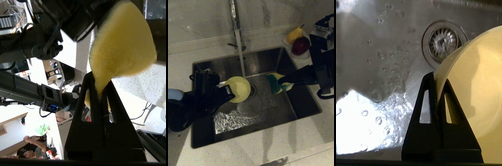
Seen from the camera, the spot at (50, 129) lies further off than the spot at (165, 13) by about 1.21 m.
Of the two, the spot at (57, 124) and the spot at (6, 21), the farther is the spot at (57, 124).
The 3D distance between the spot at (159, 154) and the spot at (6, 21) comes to 1.29 m.
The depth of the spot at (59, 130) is 1.52 m.
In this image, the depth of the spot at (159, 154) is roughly 0.50 m.
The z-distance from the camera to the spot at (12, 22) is 1.16 m.
